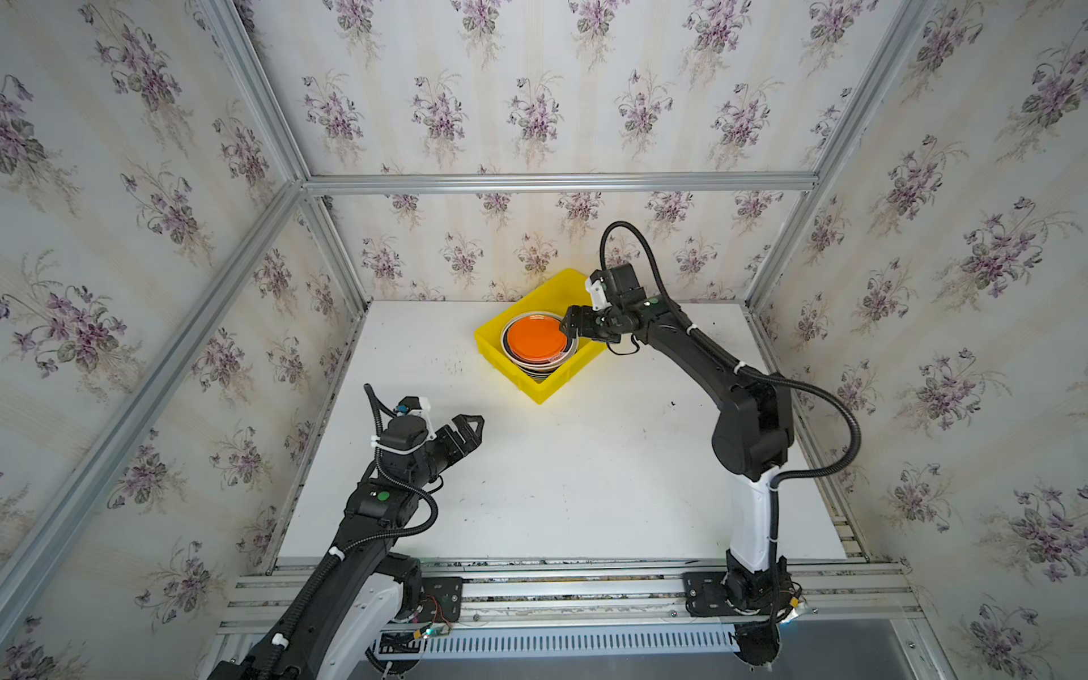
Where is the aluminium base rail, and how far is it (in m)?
(521, 607), 0.738 m
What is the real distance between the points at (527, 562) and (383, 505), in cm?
37.1
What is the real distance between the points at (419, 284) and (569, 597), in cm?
90.3
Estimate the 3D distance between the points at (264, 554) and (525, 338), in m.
0.704
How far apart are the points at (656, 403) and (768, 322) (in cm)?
49.5
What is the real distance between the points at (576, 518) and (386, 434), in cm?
43.7
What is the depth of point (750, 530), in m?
0.615
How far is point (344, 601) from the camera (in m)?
0.475
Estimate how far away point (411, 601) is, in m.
0.656
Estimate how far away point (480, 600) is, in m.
0.750
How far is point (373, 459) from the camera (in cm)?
60.7
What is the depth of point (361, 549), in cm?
51.0
